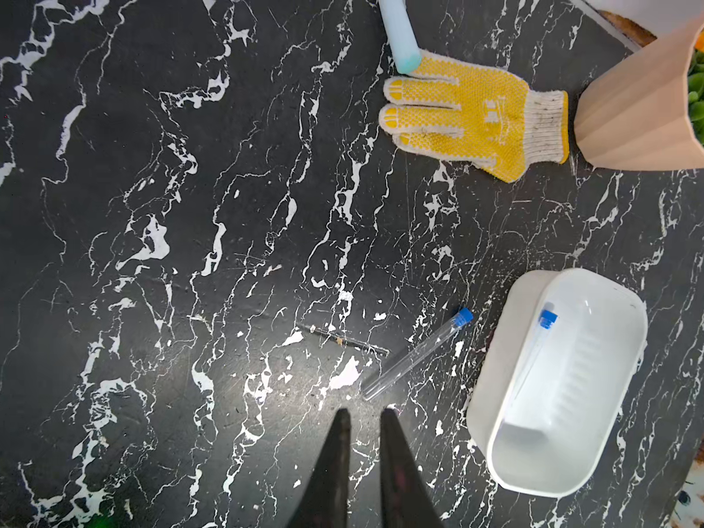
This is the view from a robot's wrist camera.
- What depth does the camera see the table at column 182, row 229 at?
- ~0.292 m
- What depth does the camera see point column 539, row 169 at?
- ~0.354 m
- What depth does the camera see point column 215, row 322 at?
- ~0.310 m
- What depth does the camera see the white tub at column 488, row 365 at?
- ~0.356 m
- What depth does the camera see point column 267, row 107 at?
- ~0.291 m
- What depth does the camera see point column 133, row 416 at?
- ~0.308 m
